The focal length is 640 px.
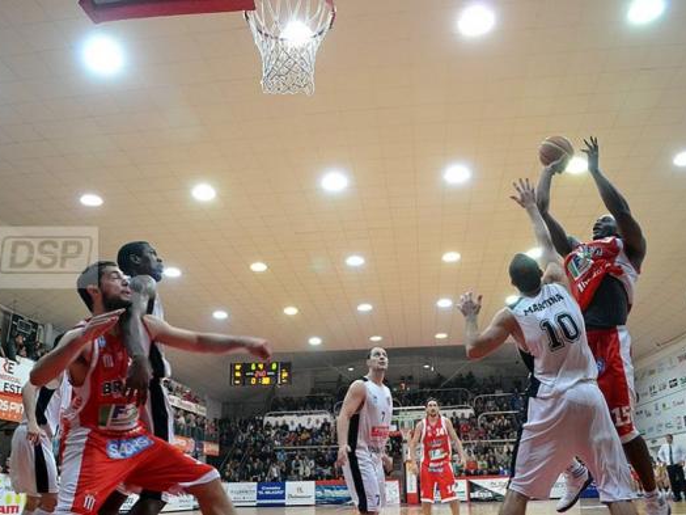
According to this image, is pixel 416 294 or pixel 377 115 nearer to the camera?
pixel 377 115

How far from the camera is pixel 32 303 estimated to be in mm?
15860

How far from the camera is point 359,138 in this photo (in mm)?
9167

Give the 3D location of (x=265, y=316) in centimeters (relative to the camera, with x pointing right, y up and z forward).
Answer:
(-221, -167, 1824)

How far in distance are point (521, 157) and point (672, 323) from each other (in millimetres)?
12544

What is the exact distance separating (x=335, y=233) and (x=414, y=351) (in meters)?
16.9

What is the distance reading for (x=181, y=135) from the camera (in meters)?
8.98

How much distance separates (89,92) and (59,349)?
6190mm

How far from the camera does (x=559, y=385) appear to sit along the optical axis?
3412 mm

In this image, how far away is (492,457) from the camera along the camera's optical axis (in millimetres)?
22508

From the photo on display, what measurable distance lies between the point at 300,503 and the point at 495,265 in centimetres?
1182

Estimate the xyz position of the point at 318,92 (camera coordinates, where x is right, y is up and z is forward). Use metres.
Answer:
(-0.30, 2.07, 8.08)

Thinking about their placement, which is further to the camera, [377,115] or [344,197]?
[344,197]

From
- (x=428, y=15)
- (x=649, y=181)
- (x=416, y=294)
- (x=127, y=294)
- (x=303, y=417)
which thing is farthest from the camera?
(x=303, y=417)

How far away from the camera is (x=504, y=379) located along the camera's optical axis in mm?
31520

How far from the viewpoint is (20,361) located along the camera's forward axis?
14225mm

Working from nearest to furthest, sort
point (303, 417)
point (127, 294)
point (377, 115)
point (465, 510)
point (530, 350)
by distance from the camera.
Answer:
1. point (127, 294)
2. point (530, 350)
3. point (377, 115)
4. point (465, 510)
5. point (303, 417)

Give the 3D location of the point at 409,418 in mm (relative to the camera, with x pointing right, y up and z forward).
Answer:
(2446, -5957, 23839)

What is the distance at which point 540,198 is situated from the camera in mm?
4401

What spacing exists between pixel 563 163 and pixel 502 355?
85.8 ft

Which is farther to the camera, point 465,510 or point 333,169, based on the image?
point 465,510

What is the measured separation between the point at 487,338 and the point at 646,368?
2456cm

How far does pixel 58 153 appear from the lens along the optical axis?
9419 millimetres
